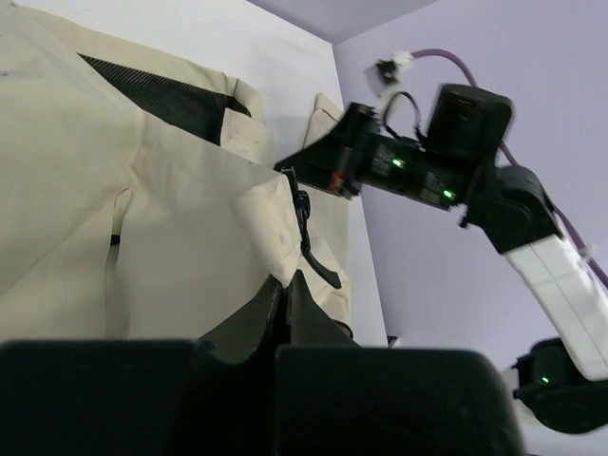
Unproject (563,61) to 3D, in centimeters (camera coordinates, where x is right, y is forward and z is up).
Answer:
(44.0, 61.9, 28.5)

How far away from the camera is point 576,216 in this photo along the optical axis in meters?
0.663

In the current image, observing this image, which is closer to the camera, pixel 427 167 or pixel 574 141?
pixel 427 167

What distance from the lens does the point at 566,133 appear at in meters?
0.640

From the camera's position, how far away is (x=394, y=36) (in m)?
0.738

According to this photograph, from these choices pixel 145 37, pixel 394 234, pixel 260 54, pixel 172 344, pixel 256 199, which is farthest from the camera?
pixel 394 234

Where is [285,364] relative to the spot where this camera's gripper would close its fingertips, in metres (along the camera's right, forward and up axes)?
(0.004, -0.117, 0.006)

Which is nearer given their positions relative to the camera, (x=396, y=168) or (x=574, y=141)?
(x=396, y=168)

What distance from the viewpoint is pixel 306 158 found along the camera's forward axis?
0.413 metres

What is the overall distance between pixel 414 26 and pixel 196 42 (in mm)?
461

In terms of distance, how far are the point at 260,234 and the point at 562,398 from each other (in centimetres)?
44.7

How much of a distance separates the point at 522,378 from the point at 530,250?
187mm

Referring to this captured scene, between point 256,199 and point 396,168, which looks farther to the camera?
point 396,168

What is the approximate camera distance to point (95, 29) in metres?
0.352

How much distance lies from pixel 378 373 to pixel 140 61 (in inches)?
17.37

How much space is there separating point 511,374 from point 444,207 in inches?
10.14

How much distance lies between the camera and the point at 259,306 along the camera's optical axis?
0.102 metres

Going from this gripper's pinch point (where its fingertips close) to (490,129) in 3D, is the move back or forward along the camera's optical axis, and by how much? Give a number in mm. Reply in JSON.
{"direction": "forward", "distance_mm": 169}

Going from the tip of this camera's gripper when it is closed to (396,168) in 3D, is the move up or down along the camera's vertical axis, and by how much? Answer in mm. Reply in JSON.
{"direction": "up", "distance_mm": 79}

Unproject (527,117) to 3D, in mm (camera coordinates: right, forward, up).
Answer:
(405, 663, 204)

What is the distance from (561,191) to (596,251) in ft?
0.401

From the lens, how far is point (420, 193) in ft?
1.210

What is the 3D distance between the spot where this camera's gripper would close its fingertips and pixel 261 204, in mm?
36

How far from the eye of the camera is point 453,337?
2.742ft

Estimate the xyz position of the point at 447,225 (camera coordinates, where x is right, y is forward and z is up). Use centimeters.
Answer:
(30.5, 77.8, 1.0)

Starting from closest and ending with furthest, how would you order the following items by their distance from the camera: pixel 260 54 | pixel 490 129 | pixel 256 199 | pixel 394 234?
1. pixel 256 199
2. pixel 490 129
3. pixel 260 54
4. pixel 394 234

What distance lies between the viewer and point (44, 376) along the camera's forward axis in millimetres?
31
